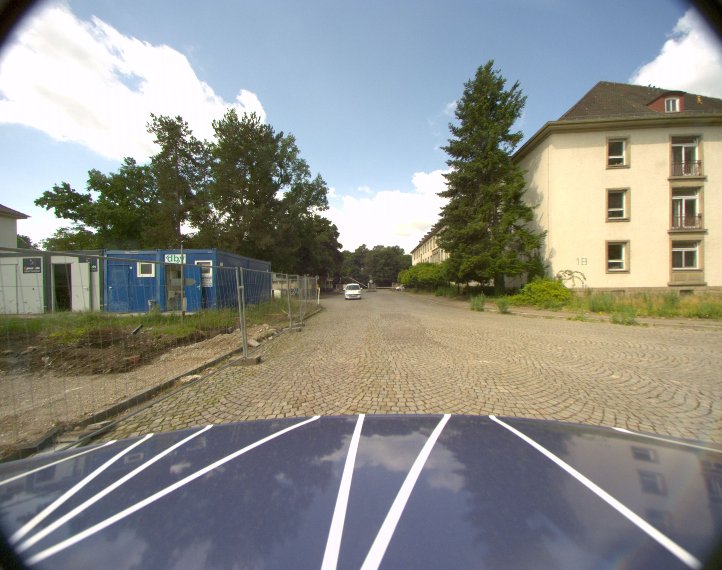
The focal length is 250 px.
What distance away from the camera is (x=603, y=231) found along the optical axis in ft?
56.1

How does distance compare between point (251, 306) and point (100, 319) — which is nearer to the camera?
point (100, 319)

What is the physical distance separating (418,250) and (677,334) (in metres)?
64.3

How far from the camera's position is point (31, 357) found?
568 centimetres

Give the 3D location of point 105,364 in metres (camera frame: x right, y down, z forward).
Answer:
(-5.64, 1.68, 5.56)

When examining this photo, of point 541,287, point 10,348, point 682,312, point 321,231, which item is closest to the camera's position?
point 10,348

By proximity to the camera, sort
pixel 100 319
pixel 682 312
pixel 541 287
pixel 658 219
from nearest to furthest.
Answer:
pixel 100 319 < pixel 682 312 < pixel 541 287 < pixel 658 219

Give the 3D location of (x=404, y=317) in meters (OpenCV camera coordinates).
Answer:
(1.98, 1.41, 12.00)

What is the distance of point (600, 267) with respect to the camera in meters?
17.1

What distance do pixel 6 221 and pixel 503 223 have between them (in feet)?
155

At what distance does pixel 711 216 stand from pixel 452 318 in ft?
67.0

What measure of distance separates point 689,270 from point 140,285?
31.7m

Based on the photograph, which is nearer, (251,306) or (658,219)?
(251,306)

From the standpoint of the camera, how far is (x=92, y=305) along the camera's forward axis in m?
10.8

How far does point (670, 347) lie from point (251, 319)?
43.7ft

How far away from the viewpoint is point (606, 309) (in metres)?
11.5

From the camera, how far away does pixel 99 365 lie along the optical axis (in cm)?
554

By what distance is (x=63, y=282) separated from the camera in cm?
1339

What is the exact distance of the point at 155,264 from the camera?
421 inches

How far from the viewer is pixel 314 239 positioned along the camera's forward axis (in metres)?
47.8

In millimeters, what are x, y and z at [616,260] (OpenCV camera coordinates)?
(19395, -2085, 19325)

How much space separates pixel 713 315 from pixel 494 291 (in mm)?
10706

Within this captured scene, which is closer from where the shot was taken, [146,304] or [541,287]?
[146,304]
